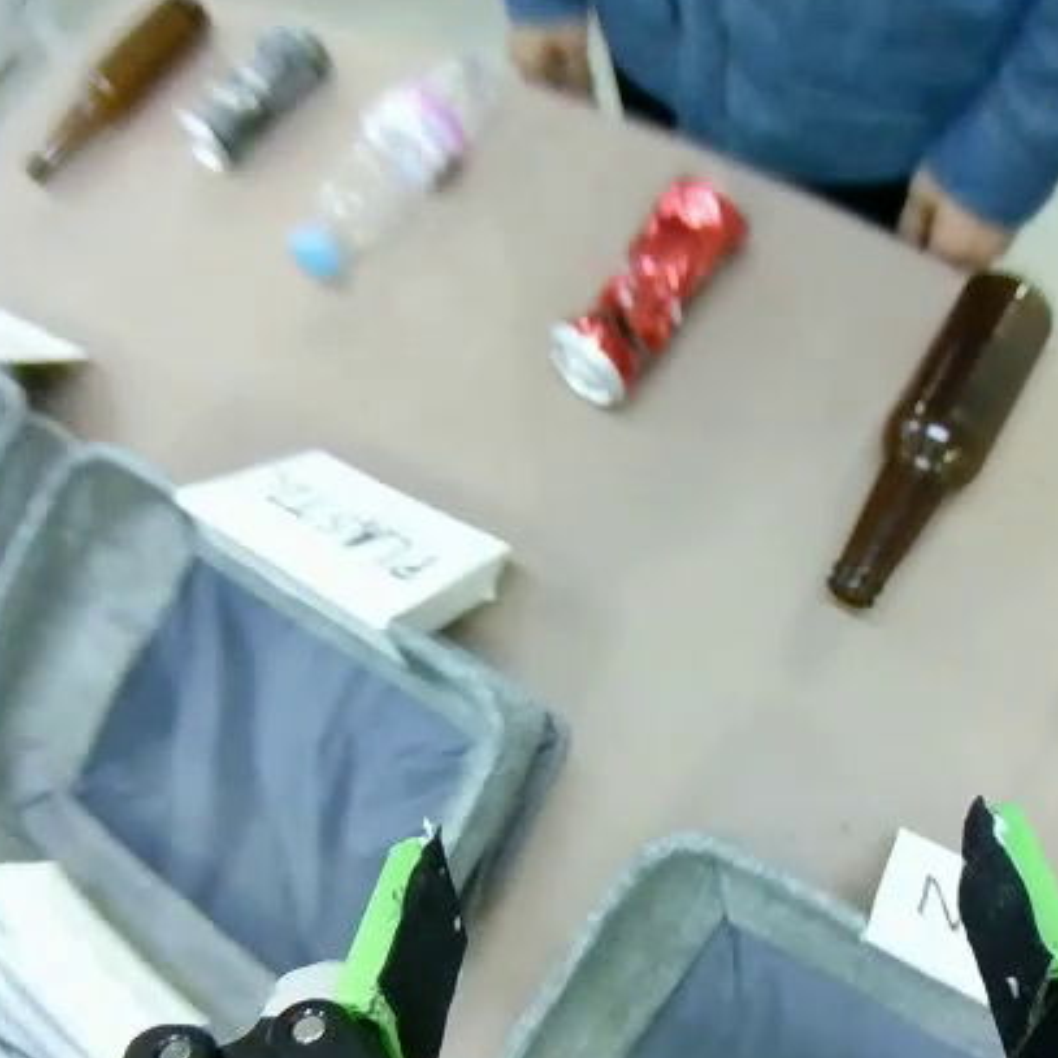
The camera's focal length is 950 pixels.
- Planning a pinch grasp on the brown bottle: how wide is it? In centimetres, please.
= 5.0
